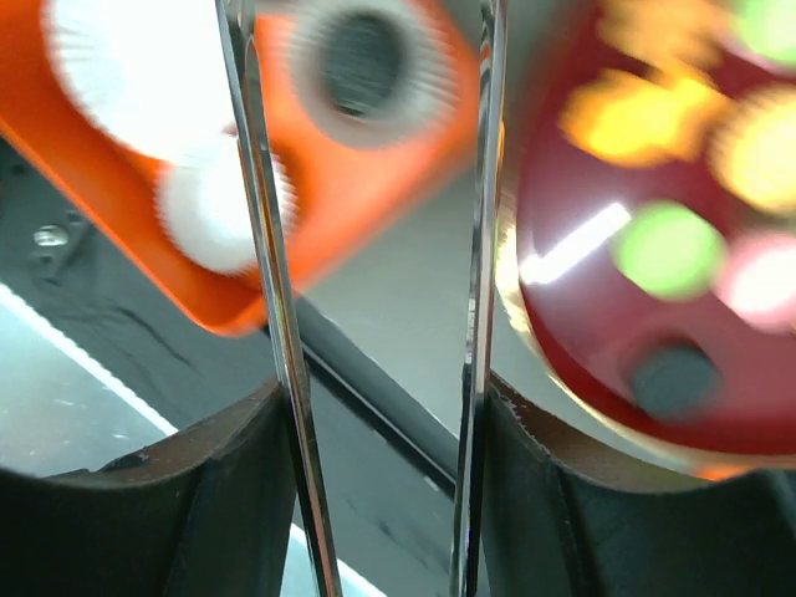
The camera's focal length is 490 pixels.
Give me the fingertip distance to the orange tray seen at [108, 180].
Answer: 20.9 cm.
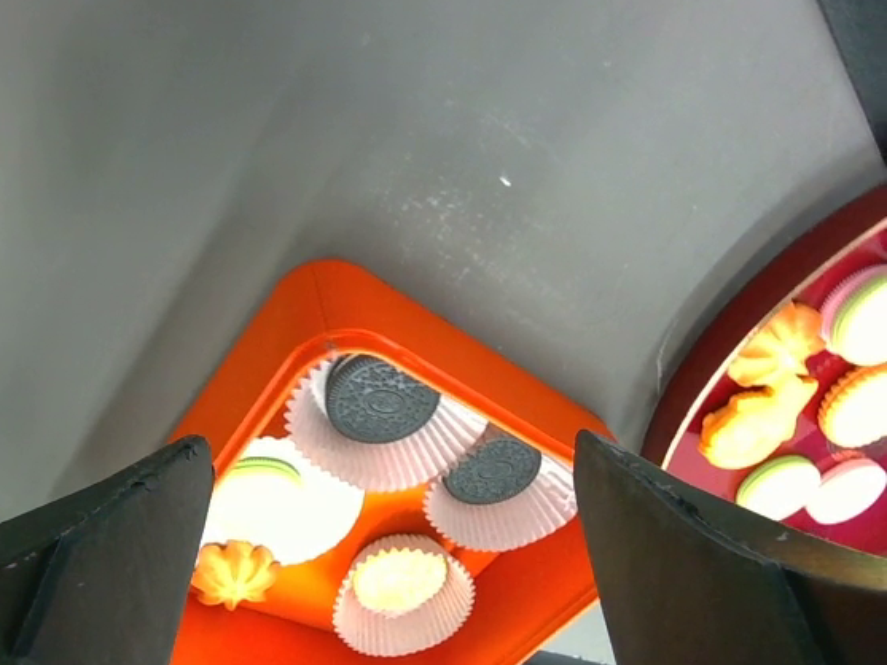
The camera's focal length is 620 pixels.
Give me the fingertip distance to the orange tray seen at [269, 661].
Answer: 20.3 cm.
